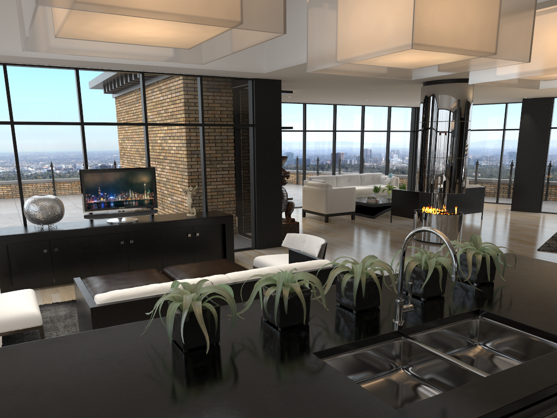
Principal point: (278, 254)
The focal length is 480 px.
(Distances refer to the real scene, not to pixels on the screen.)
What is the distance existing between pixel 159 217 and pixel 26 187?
1737mm

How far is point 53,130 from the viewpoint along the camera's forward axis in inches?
249

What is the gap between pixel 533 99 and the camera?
37.7 feet

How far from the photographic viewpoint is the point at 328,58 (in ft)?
5.54

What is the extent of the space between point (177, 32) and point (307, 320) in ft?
3.78

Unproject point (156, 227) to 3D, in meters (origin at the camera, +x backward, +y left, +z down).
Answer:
(-6.46, 1.64, -0.37)

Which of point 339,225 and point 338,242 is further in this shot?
point 339,225

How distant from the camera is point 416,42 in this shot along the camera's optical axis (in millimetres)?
1356

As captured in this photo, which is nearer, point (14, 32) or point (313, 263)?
point (313, 263)

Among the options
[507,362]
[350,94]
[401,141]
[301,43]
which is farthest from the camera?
[401,141]

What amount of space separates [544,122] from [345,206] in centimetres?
529

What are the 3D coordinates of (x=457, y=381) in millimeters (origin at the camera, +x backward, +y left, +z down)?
(-1682, -628, 442)

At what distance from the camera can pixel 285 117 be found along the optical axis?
40.8 ft

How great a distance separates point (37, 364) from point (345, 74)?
1549mm

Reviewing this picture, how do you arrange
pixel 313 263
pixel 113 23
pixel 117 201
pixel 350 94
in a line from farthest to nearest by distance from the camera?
pixel 350 94 > pixel 117 201 > pixel 313 263 > pixel 113 23

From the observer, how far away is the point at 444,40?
4.61 feet

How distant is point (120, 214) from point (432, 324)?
5369 millimetres

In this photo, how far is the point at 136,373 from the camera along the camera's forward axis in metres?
1.55

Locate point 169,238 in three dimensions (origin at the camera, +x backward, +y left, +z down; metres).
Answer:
(-6.68, 1.51, -0.24)

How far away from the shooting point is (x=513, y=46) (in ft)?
5.11

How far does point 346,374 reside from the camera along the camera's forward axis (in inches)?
70.2

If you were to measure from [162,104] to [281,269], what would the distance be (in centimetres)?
420

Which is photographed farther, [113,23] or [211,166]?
[211,166]
